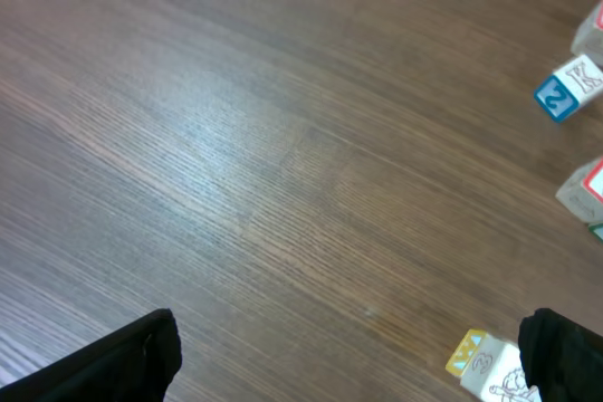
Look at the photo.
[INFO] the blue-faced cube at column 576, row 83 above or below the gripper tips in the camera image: Above
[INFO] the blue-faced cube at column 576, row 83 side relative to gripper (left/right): Right
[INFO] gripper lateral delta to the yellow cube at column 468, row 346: Right by 6.8 cm
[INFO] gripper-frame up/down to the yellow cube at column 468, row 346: Down by 10.1 cm
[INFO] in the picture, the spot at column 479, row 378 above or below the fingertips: Below
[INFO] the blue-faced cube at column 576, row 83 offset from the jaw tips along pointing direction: 19.3 cm
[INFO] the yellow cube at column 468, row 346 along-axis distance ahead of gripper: 8.5 cm
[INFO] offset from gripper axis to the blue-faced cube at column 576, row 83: Right by 15.5 cm / up by 3.6 cm
